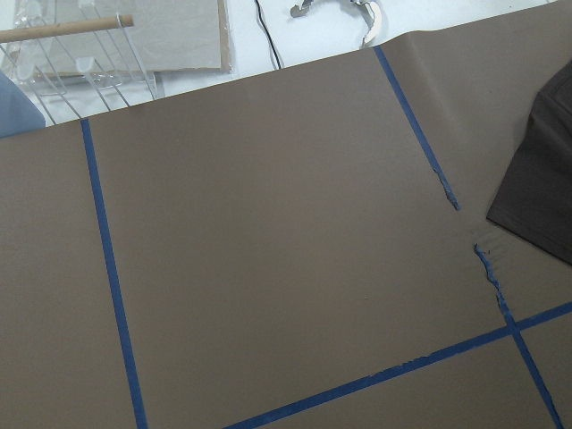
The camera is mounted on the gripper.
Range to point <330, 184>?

Somewhere near 50.6 centimetres.

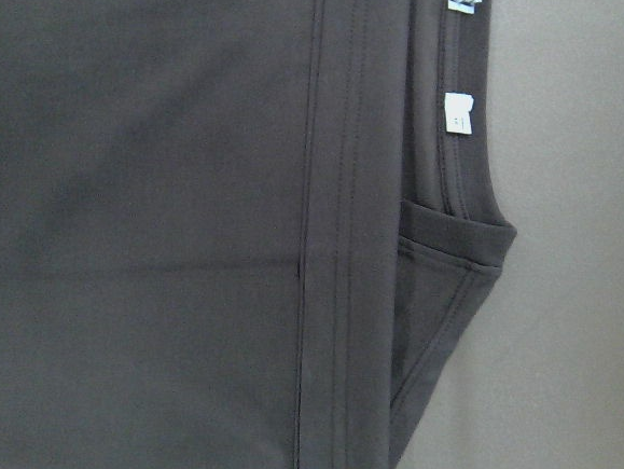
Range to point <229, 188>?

Somewhere near 23.1 centimetres.

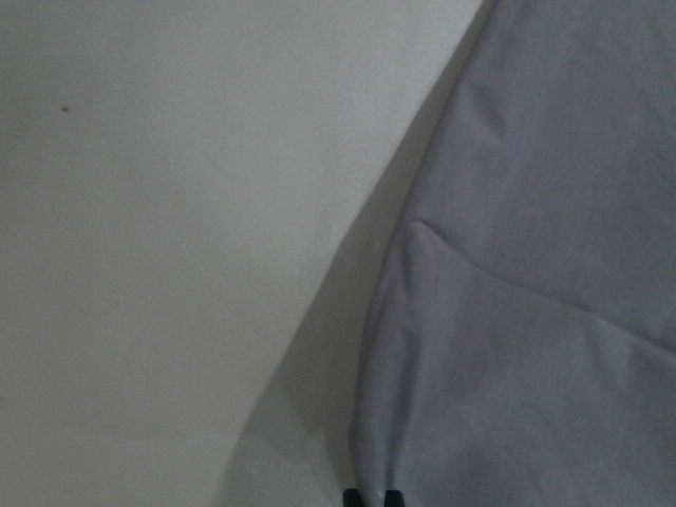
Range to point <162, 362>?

Somewhere near 17.8 centimetres.

